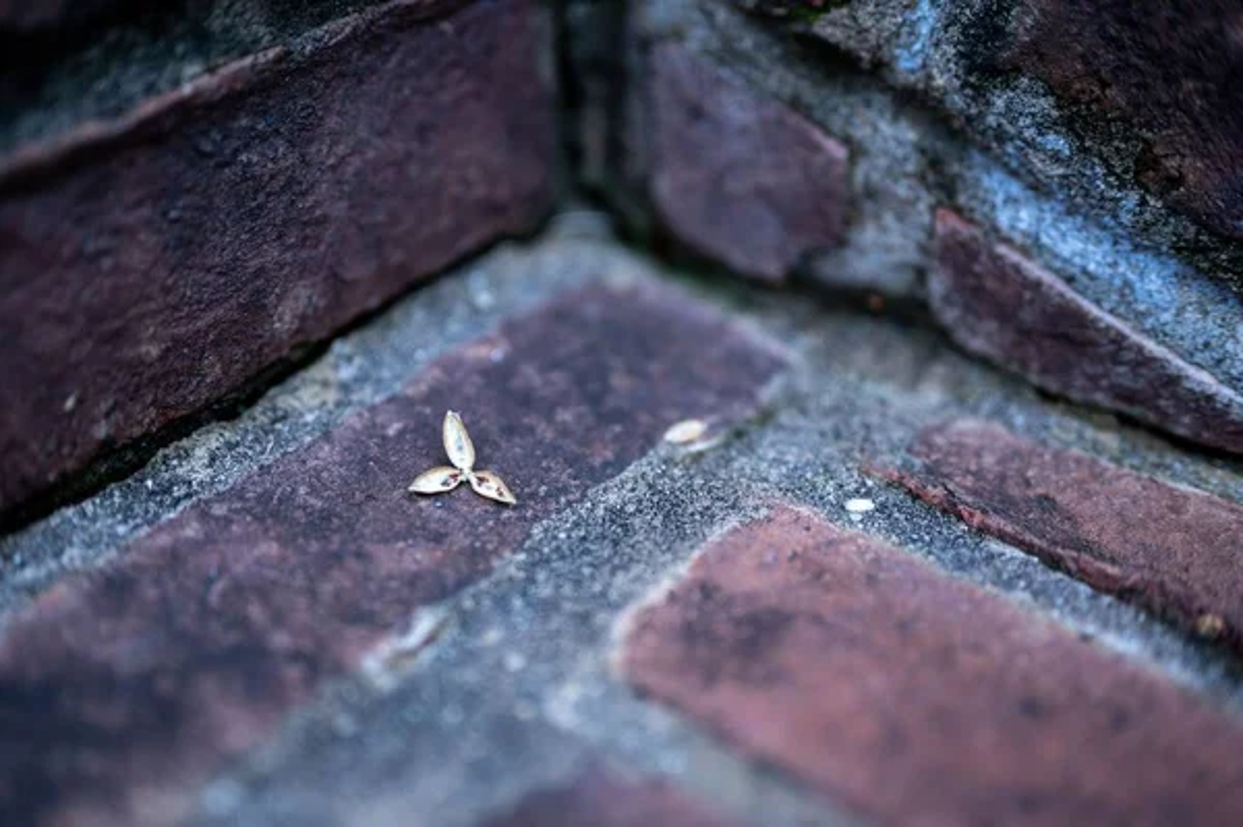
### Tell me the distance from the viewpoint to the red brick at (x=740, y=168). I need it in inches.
29.1 inches

